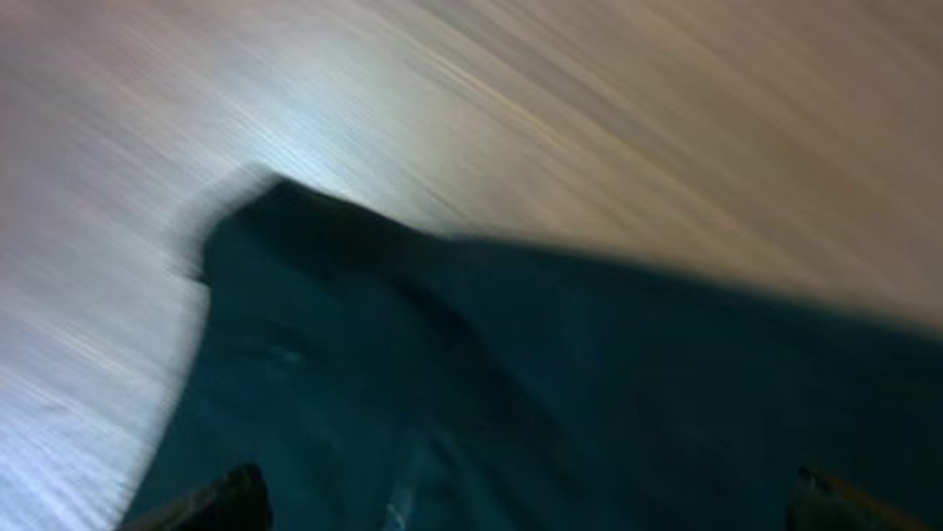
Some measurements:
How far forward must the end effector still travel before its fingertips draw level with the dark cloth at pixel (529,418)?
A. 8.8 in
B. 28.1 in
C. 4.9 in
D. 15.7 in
C
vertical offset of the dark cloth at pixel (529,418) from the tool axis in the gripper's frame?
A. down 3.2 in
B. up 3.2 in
A
